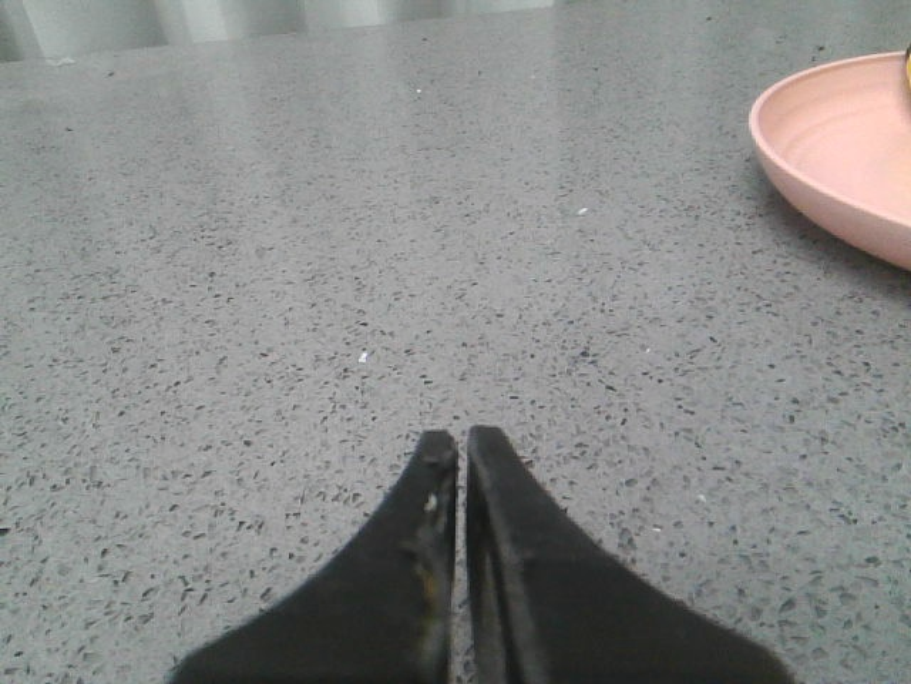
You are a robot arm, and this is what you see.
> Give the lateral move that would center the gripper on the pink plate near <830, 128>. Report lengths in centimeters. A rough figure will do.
17 centimeters to the right
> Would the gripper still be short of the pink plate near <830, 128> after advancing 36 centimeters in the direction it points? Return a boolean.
False
